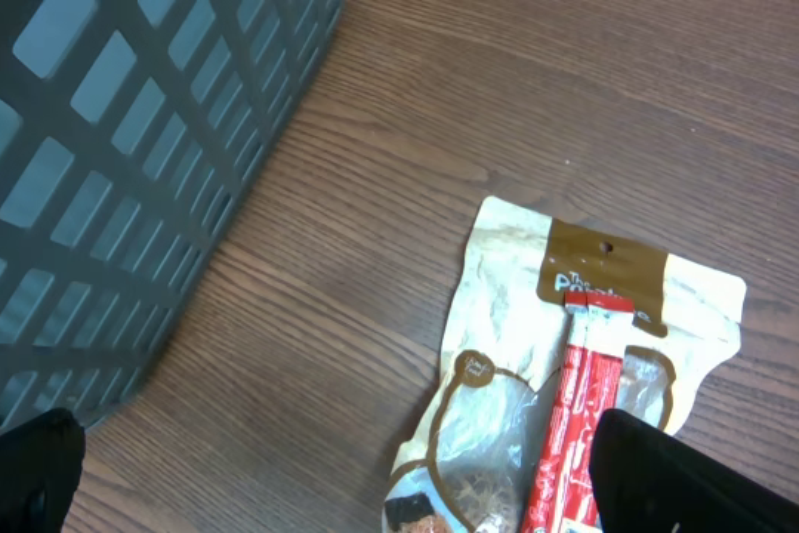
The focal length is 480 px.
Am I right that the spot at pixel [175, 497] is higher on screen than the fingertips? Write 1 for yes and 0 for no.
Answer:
0.
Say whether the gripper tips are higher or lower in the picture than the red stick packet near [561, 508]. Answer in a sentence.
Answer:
The gripper tips are higher in the picture.
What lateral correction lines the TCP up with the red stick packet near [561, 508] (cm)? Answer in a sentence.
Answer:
Lining my fingers up with the red stick packet near [561, 508] takes a sideways move of 11.4 centimetres to the right.
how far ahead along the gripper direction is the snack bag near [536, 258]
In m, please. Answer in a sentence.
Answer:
Looking down the gripper's axis, the fingertips are behind the snack bag near [536, 258] by 0.194 metres.
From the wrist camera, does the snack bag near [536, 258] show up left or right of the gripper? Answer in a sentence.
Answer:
For alignment with the snack bag near [536, 258], the direction of travel is right.
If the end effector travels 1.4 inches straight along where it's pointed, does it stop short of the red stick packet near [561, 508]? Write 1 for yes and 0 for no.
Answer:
1
